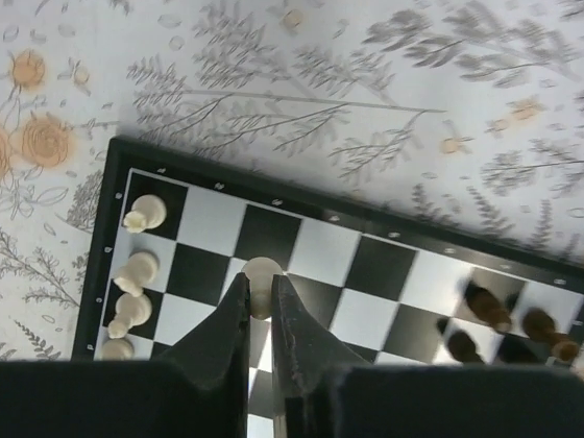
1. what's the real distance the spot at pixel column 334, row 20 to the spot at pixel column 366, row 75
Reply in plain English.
Estimated: 3.2 cm.
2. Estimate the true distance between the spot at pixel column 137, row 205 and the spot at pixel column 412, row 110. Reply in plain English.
Looks like 15.5 cm.
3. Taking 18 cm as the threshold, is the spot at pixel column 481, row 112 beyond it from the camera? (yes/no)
Yes
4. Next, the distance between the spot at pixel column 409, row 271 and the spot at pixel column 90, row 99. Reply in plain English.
Just about 19.8 cm.
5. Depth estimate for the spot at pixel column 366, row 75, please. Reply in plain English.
It's 24.1 cm away.
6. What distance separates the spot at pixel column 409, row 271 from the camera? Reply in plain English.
Its depth is about 25.0 cm.
